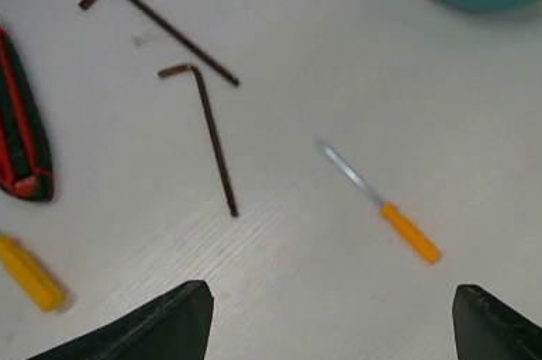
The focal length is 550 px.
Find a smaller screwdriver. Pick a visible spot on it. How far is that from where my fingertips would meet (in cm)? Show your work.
Where the fingertips would meet: pixel (330, 295), depth ≈ 14.9 cm
Smaller screwdriver: pixel (401, 224), depth ≈ 37.3 cm
Ahead = object depth - fingertip depth = 37.3 - 14.9 = 22.4 cm
Right of the fingertips ≈ 4.0 cm
Down from the fingertips ≈ -2.2 cm
Distance = sqrt(ahead^2 + right^2 + down^2) = sqrt(22.4^2 + 4.0^2 + (-2.2)^2) = 22.9 cm
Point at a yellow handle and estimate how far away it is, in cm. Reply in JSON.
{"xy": [20, 265], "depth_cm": 37.5}
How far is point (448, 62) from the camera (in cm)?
40.1
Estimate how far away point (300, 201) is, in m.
0.39
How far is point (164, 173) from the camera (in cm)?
39.7
